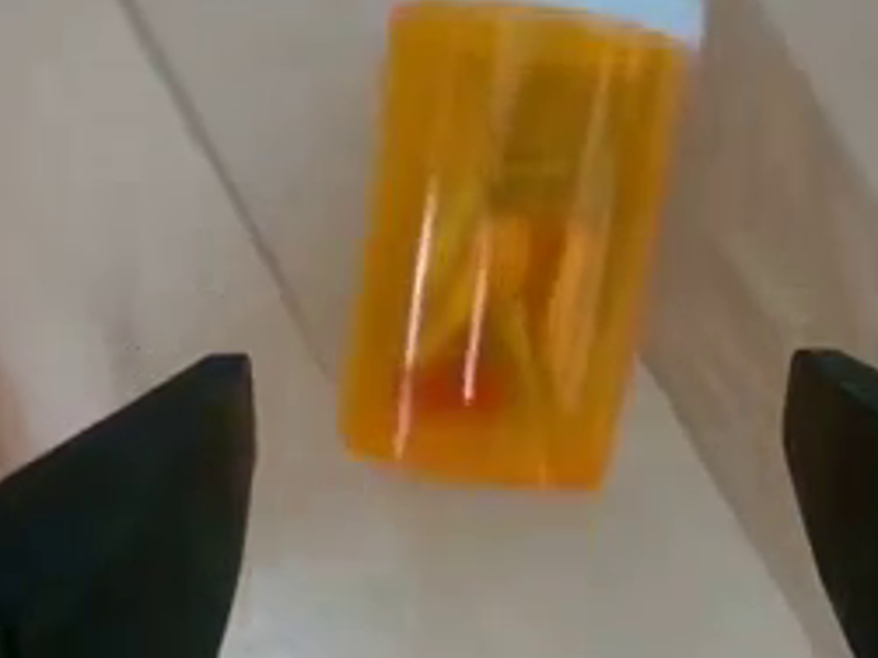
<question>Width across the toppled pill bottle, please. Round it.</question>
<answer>About 0.04 m</answer>
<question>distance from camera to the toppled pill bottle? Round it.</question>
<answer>About 0.15 m</answer>
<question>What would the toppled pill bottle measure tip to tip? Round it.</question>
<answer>About 0.07 m</answer>
